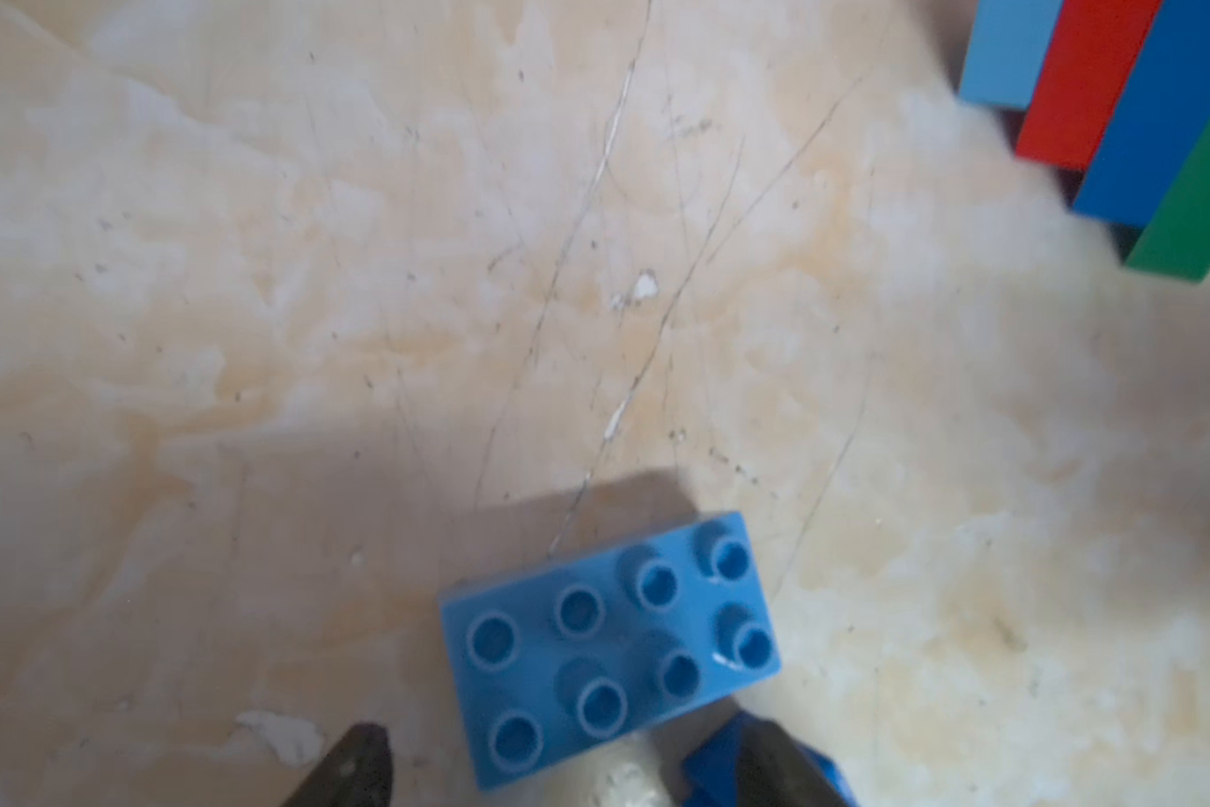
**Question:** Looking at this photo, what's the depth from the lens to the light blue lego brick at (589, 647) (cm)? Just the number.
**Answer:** 11.1

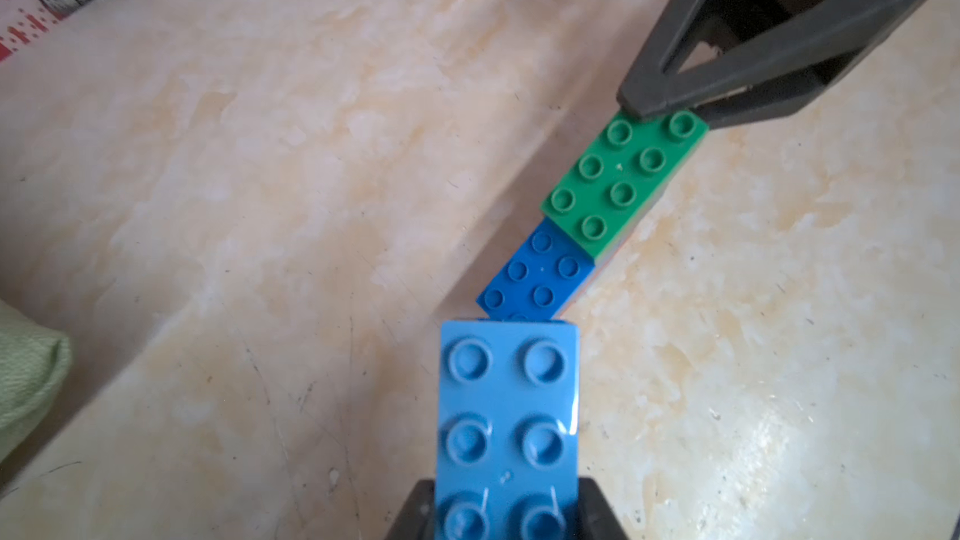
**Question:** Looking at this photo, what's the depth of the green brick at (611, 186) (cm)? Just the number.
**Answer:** 15.0

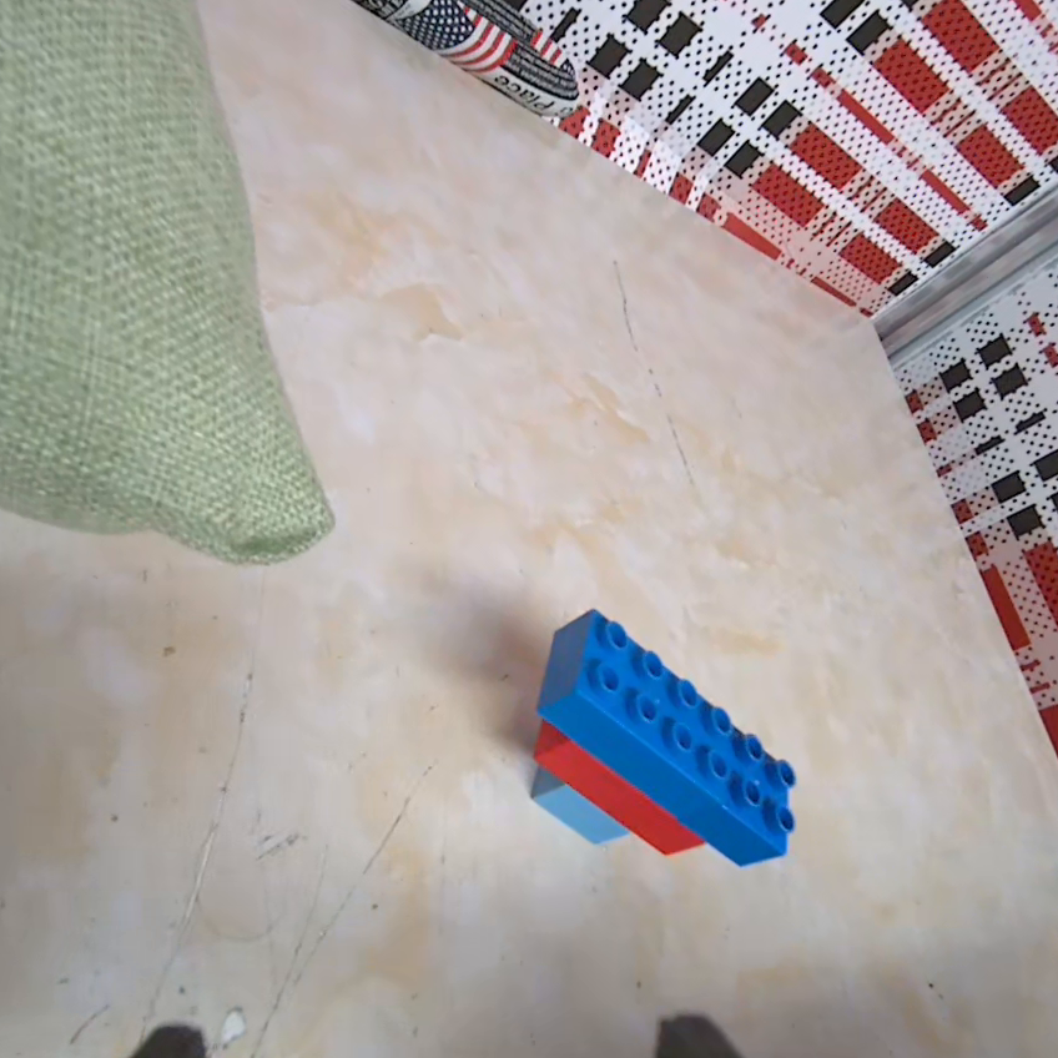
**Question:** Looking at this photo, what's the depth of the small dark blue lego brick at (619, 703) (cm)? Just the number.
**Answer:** 25.8

